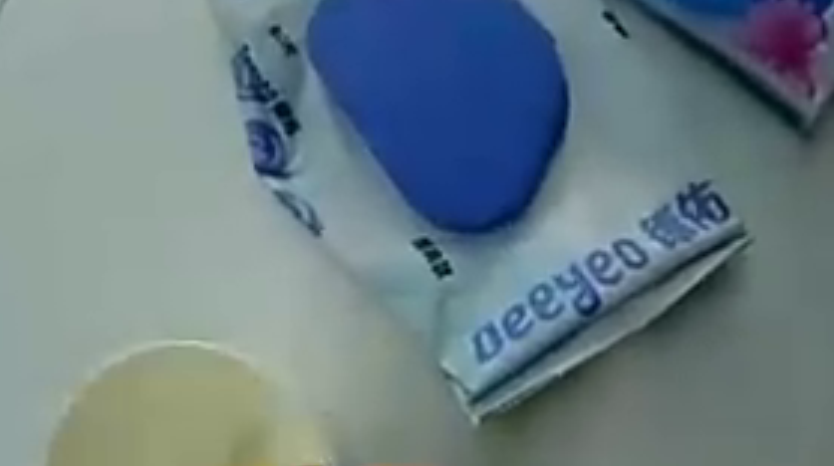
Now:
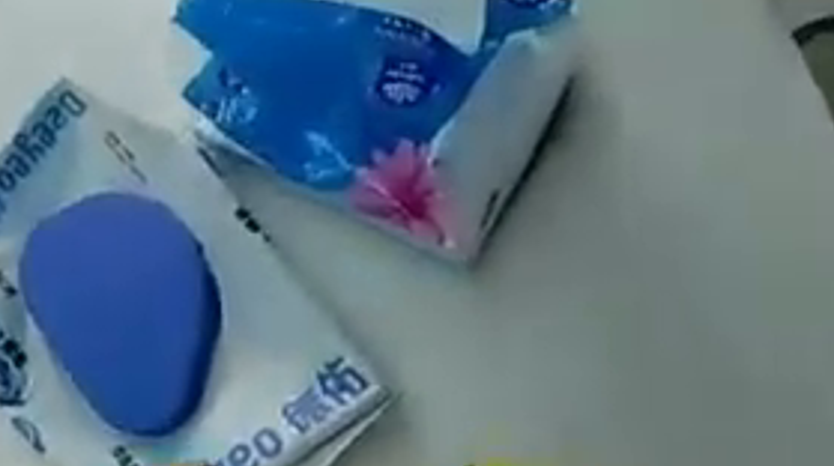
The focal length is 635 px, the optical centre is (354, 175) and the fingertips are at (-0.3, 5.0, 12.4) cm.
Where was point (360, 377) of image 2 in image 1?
[722, 206]
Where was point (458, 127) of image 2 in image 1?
out of view
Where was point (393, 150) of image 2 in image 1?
out of view
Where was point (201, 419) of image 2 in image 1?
[537, 222]
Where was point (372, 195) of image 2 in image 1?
[759, 32]
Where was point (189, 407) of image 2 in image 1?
[521, 207]
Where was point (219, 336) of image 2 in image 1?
[564, 137]
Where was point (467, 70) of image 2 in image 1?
out of view
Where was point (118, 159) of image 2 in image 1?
out of view
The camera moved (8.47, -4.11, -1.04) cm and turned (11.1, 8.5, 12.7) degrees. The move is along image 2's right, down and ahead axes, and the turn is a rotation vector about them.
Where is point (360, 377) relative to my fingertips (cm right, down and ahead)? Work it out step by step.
In image 1: (722, 206)
Lens distortion: too large to triangulate
Depth ≈ 18.5 cm
Right of the camera ≈ 0.2 cm
Down from the camera ≈ 6.1 cm
From the fingertips = (right, down, depth) − fingertips = (0.2, 6.1, 18.5) − (-0.3, 5.0, 12.4) = (0.5, 1.1, 6.1) cm
Between the fingers? no
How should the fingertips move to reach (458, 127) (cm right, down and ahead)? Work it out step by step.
In image 1: out of view, so can't triangulate
Depth ≈ 17.8 cm
Right of the camera = (x − centre x) × depth ÷ focal length = (458 − 354) × 17.8 ÷ 635 = 2.9 cm
Down from the camera = (y − centre y) × depth ÷ focal length = (127 − 175) × 17.8 ÷ 635 = -1.3 cm
From the fingertips = (right, down, depth) − fingertips = (2.9, -1.3, 17.8) − (-0.3, 5.0, 12.4) = (3.2, -6.3, 5.4) cm
Between the fingers? no
